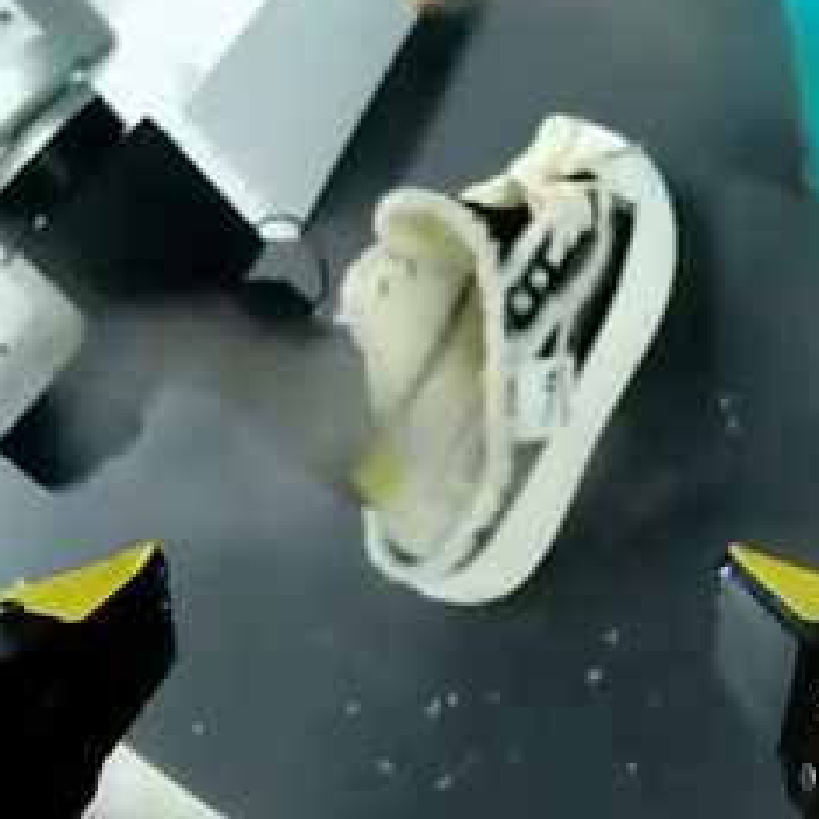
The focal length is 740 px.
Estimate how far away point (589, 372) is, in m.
0.337
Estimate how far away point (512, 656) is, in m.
0.299
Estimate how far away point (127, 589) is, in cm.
9.0
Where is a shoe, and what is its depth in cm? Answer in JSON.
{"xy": [502, 306], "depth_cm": 29.1}
